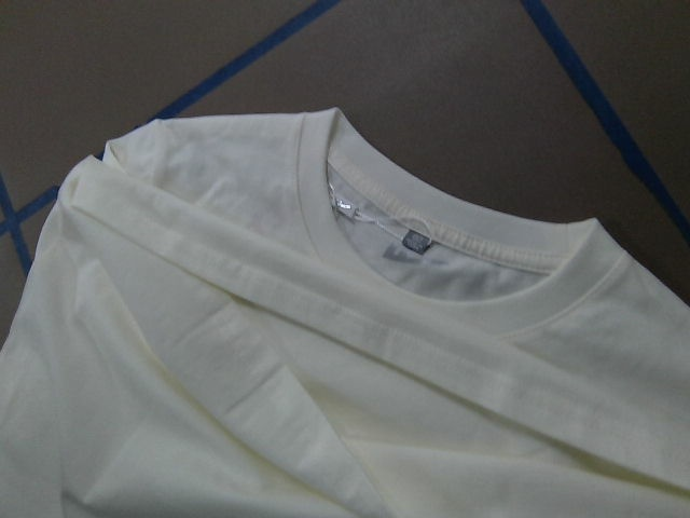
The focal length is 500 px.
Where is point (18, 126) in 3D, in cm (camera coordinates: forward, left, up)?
(38.9, 25.6, 10.2)

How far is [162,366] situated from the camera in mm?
324

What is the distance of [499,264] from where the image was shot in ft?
0.95

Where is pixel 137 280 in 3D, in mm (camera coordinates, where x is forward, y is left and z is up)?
(333, 140, -15)

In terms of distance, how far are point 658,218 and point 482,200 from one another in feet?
0.30

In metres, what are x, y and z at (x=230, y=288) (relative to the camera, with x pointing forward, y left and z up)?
(0.323, 0.075, -0.020)

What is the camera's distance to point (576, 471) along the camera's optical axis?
26.3 centimetres

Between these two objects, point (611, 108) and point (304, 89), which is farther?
point (304, 89)

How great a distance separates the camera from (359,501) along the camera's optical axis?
0.28 m

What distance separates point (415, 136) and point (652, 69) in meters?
0.13

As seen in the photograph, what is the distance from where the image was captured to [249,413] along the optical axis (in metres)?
0.30

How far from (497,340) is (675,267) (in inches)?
3.93

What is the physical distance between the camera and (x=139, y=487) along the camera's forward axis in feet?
1.02

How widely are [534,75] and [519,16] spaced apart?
3.8 centimetres

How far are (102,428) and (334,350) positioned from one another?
0.534 ft

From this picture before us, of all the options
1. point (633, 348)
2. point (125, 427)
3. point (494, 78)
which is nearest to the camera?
point (633, 348)

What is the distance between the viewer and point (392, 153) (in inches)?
12.21

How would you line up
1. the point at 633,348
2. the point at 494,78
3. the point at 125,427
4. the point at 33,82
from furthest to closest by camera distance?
the point at 33,82
the point at 125,427
the point at 494,78
the point at 633,348

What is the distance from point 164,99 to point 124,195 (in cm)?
7.5

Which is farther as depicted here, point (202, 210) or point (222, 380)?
point (202, 210)

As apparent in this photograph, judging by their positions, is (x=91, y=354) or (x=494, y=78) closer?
(x=494, y=78)

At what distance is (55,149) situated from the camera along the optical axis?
376mm

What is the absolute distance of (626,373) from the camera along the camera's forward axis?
10.40 inches
